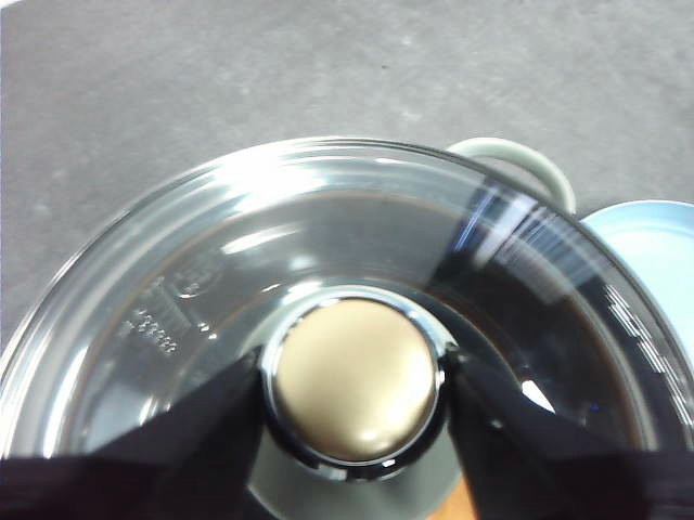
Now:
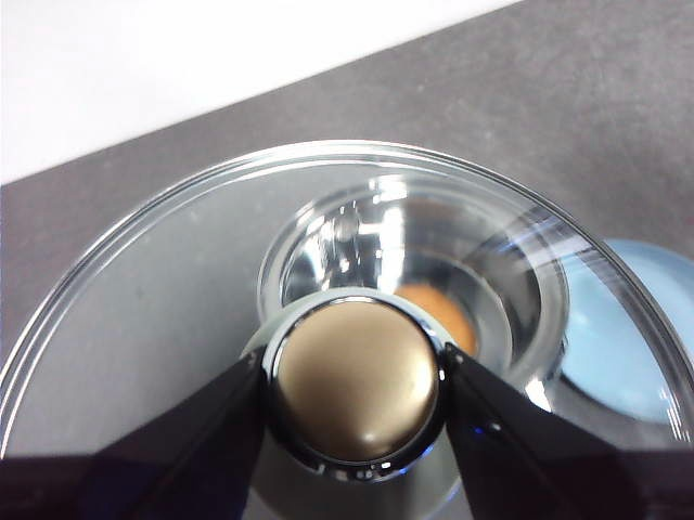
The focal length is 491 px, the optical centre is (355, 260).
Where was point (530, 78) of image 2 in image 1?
out of view
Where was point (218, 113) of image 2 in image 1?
out of view
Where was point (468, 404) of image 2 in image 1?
on the gripper
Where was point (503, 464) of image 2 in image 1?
on the gripper
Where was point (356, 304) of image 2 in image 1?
moved
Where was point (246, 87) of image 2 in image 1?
out of view
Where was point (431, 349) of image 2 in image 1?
moved
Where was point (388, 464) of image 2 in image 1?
moved
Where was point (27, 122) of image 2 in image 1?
out of view
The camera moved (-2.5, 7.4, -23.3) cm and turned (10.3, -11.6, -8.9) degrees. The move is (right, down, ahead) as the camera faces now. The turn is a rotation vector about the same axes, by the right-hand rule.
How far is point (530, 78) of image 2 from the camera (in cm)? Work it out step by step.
Same point in image 1: out of view, so can't triangulate
Depth ≈ 76.9 cm
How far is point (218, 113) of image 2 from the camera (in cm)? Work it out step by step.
Same point in image 1: out of view, so can't triangulate
Depth ≈ 77.3 cm
